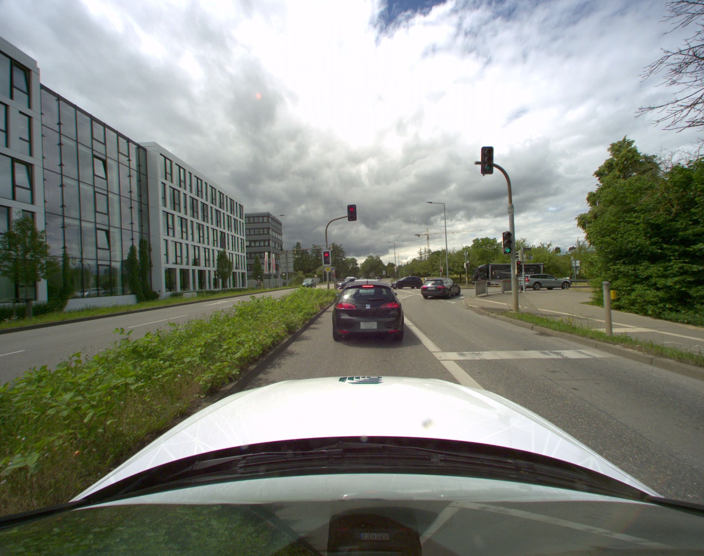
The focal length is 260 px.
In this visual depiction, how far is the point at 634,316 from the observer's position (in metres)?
9.36

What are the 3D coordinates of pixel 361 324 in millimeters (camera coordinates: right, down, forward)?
(111, 1077, 5950)

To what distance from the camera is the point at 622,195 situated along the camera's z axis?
11.3m

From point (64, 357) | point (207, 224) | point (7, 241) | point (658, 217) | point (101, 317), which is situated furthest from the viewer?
point (207, 224)

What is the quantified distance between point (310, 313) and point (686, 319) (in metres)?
12.0

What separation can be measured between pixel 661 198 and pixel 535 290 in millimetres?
14865

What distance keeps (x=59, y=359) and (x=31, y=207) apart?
23340 millimetres

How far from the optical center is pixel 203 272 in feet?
135

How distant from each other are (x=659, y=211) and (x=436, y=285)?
10.2 m

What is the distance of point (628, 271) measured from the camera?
1008 cm

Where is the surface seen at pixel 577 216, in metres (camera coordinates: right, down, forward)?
(17.79, -4.75, 21.24)

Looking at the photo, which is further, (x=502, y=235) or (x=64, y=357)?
(x=502, y=235)

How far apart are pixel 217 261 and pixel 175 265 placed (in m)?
4.92

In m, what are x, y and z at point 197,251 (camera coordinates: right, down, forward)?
(-24.10, -3.70, 39.69)

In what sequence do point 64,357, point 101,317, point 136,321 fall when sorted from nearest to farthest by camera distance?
point 64,357
point 136,321
point 101,317

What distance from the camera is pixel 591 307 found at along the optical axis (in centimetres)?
1160

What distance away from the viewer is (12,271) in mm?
15090

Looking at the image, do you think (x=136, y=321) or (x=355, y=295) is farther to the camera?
(x=136, y=321)

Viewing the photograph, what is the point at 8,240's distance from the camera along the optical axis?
1474 cm

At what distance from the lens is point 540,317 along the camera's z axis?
843 centimetres

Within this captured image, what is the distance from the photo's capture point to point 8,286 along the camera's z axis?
18094 millimetres

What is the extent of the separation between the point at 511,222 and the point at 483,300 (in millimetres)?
6919

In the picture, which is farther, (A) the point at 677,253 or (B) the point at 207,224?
(B) the point at 207,224
